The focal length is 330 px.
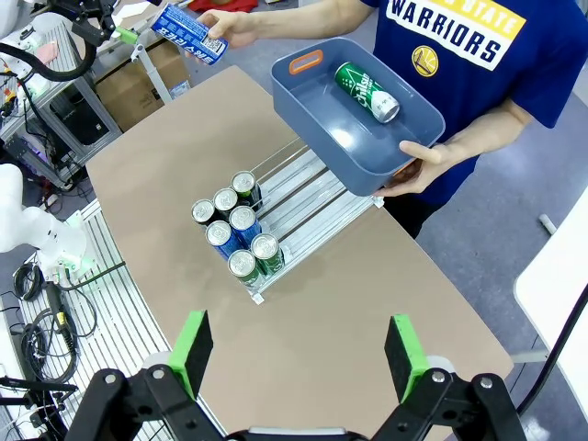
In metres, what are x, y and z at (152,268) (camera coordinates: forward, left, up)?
(0.761, 0.349, -0.100)

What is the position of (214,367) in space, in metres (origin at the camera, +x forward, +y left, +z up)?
(0.666, 0.173, -0.305)

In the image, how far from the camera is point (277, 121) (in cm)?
89.6

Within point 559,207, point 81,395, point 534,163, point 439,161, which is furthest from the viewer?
point 534,163

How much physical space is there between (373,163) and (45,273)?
1021 mm

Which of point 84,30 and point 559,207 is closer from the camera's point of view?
point 84,30

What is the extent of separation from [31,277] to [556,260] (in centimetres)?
165.2

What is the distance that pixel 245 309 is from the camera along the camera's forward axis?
70.9cm

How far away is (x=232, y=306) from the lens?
2.341ft

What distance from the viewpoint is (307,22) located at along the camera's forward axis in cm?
59.9

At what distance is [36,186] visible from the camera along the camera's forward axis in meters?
1.907

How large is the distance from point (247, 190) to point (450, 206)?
144.6cm

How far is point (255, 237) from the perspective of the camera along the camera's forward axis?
616 mm

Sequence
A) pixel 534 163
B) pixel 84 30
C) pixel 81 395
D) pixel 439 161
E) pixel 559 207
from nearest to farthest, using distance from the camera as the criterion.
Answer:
pixel 84 30 < pixel 439 161 < pixel 81 395 < pixel 559 207 < pixel 534 163

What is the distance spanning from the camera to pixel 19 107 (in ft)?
4.072

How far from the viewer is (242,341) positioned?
68.4cm

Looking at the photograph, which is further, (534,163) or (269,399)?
(534,163)

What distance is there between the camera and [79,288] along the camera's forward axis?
0.885 metres

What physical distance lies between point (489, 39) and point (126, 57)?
2.218 m

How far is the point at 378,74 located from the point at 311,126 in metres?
0.180

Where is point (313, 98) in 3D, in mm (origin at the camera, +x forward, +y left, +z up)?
(626, -40, 258)

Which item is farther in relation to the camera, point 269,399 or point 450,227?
point 450,227

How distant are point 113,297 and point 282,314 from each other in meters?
0.543
